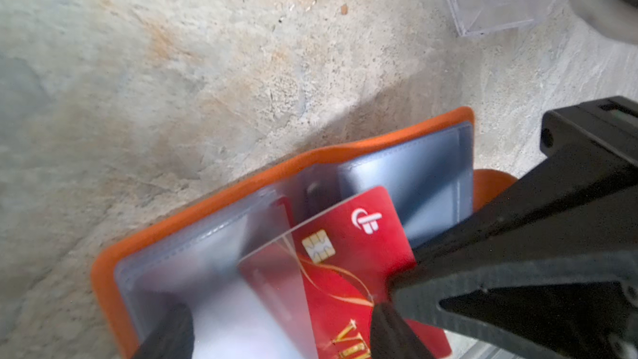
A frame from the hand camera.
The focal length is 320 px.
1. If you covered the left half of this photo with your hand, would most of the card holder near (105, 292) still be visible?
no
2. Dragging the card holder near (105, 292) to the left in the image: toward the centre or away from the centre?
away from the centre
